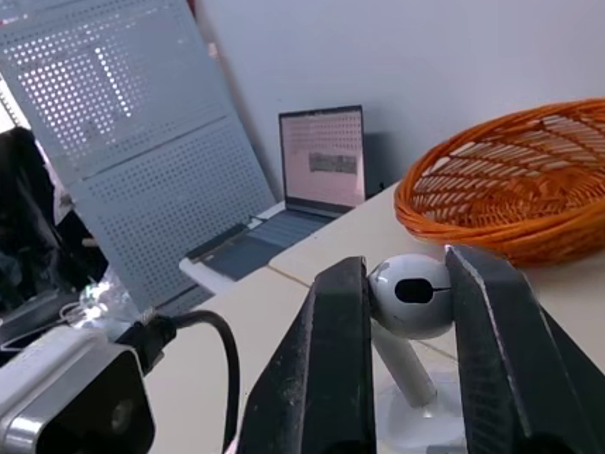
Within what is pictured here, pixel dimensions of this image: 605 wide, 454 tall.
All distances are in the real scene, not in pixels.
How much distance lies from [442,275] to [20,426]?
12.3 cm

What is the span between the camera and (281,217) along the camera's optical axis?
3.944 feet

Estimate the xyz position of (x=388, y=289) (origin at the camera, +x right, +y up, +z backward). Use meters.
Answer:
(0.015, -0.011, -0.097)

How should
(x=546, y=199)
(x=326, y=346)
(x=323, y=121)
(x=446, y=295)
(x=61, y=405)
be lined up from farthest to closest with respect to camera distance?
(x=323, y=121) > (x=546, y=199) > (x=61, y=405) > (x=446, y=295) > (x=326, y=346)

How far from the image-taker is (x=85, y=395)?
163 millimetres

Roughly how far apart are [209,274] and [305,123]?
35.9cm

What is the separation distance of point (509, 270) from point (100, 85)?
1.429 meters

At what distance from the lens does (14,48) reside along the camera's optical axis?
4.241ft

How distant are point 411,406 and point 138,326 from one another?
4.54 inches

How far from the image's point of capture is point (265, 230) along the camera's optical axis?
1.169 m

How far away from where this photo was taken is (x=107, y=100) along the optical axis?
4.526 feet

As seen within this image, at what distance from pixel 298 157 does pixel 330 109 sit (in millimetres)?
157

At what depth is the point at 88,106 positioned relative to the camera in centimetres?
136.7

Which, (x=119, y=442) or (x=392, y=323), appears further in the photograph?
(x=119, y=442)

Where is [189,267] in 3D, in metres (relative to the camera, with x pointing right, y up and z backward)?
(-0.235, -0.084, -1.193)

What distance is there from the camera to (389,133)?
989 mm

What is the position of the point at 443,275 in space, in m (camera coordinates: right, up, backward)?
(0.026, -0.009, -0.098)

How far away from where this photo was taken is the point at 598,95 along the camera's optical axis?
62.0cm

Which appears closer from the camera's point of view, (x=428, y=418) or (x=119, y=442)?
(x=428, y=418)

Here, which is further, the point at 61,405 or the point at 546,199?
the point at 546,199

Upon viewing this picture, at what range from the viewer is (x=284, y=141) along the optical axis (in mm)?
1220

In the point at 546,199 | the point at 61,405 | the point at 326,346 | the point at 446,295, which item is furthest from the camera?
the point at 546,199
